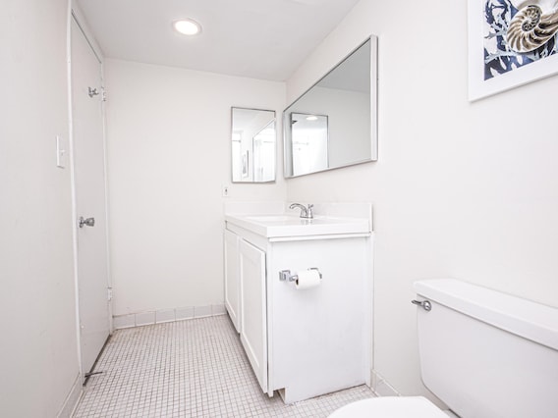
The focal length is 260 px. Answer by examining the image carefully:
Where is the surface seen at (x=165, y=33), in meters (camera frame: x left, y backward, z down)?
(0.75, -1.69, -1.16)

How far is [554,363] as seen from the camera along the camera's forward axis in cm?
61

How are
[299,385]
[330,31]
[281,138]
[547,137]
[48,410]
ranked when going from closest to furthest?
[547,137] → [48,410] → [299,385] → [330,31] → [281,138]

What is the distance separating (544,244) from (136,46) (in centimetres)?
241

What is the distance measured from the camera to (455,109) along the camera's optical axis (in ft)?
3.24

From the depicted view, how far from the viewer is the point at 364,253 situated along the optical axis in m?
1.42

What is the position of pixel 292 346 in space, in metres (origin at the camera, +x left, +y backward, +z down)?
(-0.06, -1.28, 0.67)

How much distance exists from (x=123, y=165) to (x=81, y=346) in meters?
1.27

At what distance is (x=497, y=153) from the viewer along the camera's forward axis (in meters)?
0.86

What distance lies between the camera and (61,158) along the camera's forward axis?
1160 mm

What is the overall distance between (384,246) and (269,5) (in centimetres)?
146

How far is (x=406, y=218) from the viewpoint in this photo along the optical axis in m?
1.20

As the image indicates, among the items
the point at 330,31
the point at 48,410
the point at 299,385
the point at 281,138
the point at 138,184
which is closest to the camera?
the point at 48,410

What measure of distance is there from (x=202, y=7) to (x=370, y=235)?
158 centimetres

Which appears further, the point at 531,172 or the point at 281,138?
the point at 281,138

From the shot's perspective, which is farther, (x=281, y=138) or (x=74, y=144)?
(x=281, y=138)

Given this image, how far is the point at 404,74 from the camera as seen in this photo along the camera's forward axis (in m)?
1.21

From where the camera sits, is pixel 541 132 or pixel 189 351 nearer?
pixel 541 132

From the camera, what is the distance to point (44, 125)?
103 cm

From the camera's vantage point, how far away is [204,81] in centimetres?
221

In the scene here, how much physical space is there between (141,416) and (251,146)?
77.3 inches

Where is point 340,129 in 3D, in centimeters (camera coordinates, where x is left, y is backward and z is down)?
(-38, -166, -50)

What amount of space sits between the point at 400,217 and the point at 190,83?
1.95 metres
